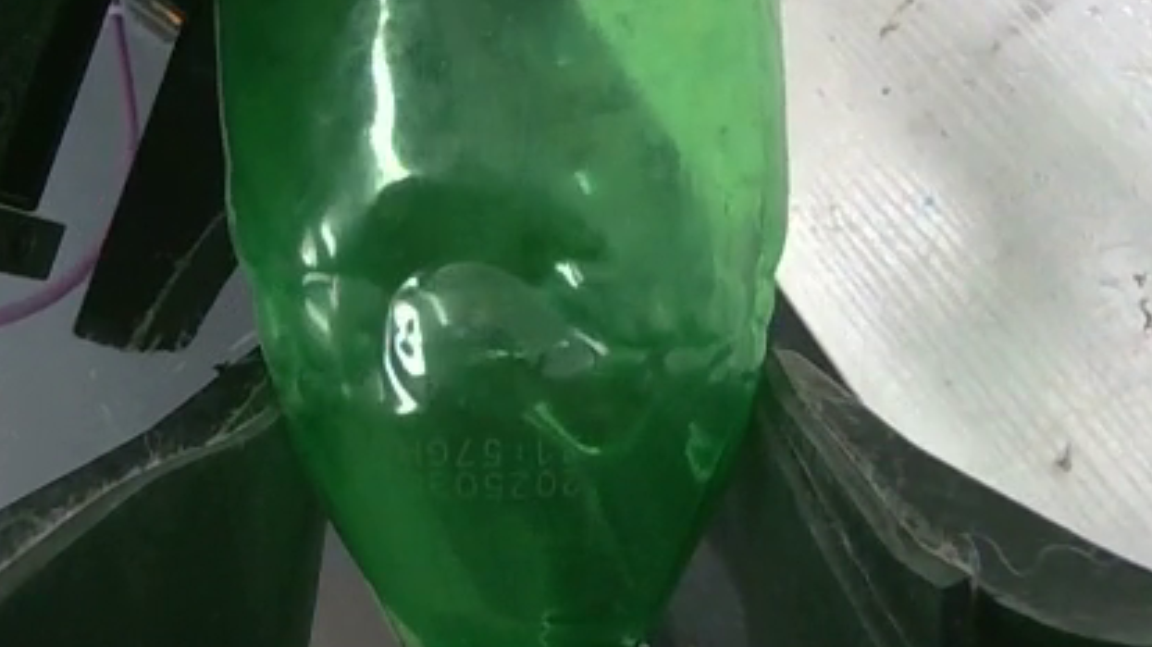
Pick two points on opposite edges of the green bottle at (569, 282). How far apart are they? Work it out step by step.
True size ≈ 5.1 cm
Opposite edges: (256, 303), (772, 269)
Size in pixels = √((772 - 256)² + (303 - 269)²) = 517 px
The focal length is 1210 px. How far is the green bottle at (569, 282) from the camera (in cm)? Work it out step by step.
Distance from the camera = focal length · true size / size in pixels = 1210 · 5.1 / 517 = 11.9 cm
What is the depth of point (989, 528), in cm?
8.6
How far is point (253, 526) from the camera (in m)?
0.107
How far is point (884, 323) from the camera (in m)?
0.346
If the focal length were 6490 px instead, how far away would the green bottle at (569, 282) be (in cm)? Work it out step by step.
Distance from the camera = focal length · true size / size in pixels = 6490 · 5.1 / 517 = 64.0 cm
